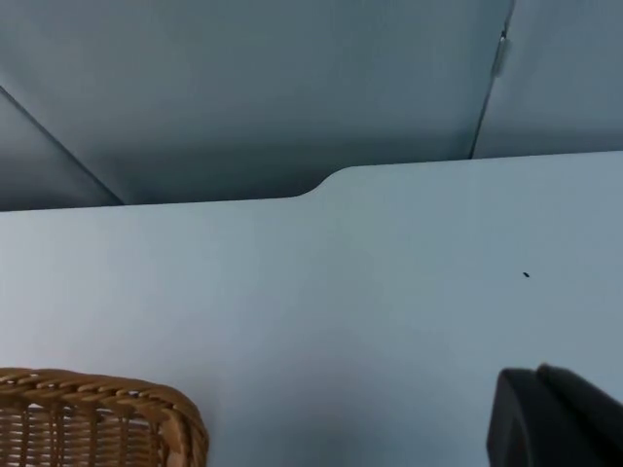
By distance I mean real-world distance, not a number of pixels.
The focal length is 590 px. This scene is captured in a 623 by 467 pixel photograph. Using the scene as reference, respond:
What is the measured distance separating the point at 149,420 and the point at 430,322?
24.8 cm

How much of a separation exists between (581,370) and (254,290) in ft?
0.936

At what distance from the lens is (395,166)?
1.877 feet

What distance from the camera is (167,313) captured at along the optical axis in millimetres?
551

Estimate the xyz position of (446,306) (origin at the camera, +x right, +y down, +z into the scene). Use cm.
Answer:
(11.9, 4.9, 51.9)

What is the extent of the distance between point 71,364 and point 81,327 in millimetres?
34

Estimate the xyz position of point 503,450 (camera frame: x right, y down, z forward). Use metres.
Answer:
(0.036, 0.038, 0.112)

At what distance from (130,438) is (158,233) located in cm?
22.2

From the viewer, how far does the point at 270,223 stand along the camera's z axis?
56.9 centimetres

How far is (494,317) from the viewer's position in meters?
0.511

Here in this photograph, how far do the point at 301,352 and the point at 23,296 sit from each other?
27.6 centimetres

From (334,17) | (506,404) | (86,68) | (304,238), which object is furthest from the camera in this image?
(304,238)

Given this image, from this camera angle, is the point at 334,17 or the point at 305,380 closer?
the point at 334,17

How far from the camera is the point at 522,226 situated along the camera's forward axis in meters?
0.535

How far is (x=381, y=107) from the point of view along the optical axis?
20.85 inches

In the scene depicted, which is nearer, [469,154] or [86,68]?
[86,68]

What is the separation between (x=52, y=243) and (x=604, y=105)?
531 millimetres

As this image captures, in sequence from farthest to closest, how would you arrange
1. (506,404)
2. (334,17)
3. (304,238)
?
(304,238) > (334,17) > (506,404)

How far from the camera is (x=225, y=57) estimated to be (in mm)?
467

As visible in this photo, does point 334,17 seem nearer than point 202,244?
Yes

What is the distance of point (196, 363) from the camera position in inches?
20.91

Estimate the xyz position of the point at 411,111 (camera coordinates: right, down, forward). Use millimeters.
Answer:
(90, -125, 534)

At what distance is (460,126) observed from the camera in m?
0.559
